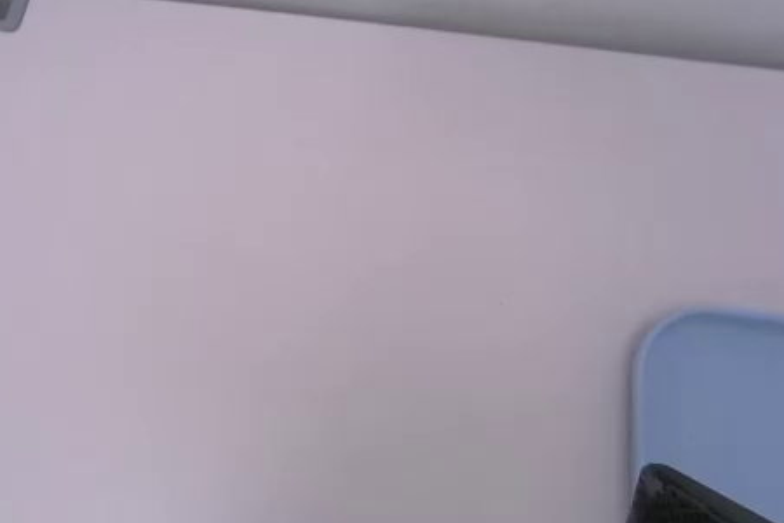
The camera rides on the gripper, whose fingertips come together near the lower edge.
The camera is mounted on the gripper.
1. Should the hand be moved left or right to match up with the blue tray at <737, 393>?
Right.
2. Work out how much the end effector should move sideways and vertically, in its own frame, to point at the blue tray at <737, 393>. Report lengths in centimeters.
Right: 19.2 centimeters, then down: 10.9 centimeters.
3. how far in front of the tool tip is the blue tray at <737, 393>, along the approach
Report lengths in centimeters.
17.0 centimeters.
